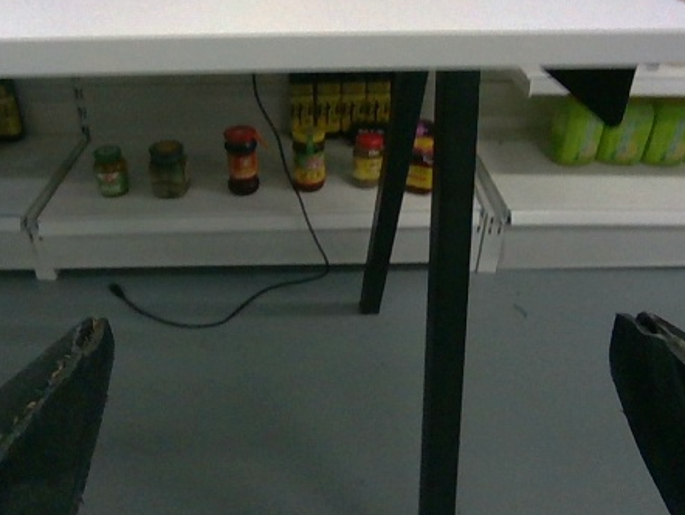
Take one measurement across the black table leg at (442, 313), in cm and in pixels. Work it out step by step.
Actual size ≈ 4.2 cm
Opposite edges: (428, 313), (467, 314)
Size in the image = √((467 − 428)² + (314 − 313)²) = 39 px
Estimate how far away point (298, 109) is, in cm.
150.8
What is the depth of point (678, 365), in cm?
8.4
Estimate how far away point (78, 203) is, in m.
1.30
